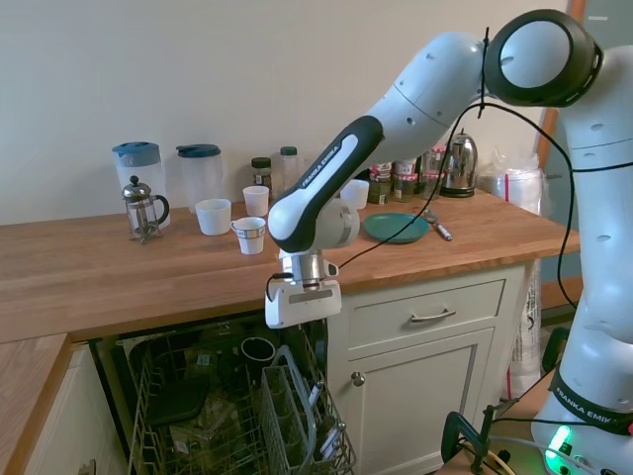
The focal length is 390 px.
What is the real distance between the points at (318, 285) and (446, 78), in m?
0.423
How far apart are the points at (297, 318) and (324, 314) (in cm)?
8.6
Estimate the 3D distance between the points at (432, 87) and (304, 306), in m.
0.431
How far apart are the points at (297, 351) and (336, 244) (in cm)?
21.8
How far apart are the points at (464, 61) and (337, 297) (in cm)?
49.6
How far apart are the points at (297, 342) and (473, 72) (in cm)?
52.9
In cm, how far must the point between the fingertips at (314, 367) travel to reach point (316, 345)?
4.3
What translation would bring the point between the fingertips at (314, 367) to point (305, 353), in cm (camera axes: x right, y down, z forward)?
-1.6, -3.5, -2.9
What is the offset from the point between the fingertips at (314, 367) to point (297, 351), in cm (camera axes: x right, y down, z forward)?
-3.1, -3.7, -2.1
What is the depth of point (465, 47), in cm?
52.1
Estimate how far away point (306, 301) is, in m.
0.748
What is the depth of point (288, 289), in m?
0.714
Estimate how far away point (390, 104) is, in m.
0.574
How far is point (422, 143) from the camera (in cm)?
58.8
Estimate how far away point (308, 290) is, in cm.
76.2
